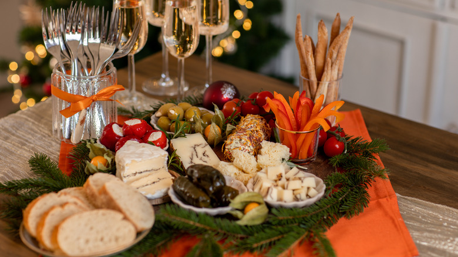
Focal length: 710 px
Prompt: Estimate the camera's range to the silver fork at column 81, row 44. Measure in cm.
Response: 96.1

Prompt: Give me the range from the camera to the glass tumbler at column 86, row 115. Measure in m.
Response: 0.997

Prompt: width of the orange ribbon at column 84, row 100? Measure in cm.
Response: 1.6

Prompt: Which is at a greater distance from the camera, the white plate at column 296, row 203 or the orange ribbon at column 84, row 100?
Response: orange ribbon

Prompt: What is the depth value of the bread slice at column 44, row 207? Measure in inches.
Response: 31.3

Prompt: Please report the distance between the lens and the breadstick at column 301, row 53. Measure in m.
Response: 1.044

